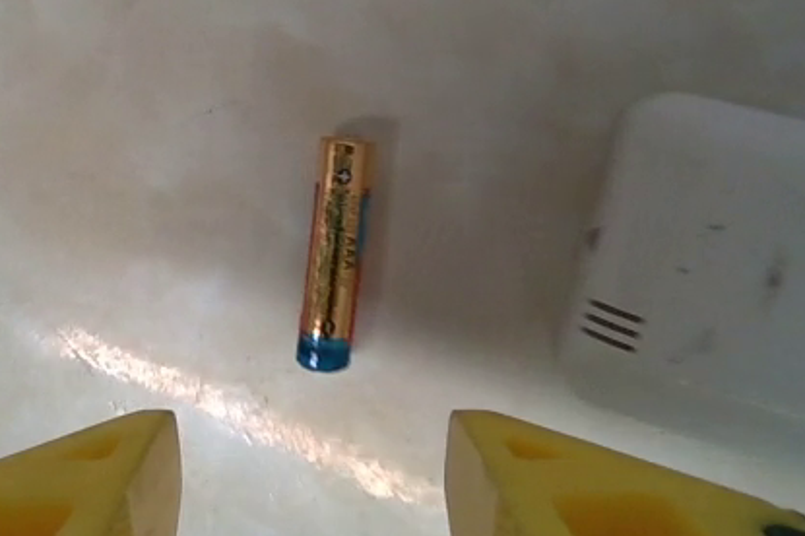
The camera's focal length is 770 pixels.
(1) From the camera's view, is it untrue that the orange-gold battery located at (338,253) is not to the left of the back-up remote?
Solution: yes
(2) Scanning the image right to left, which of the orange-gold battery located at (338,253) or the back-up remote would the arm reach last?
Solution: the orange-gold battery
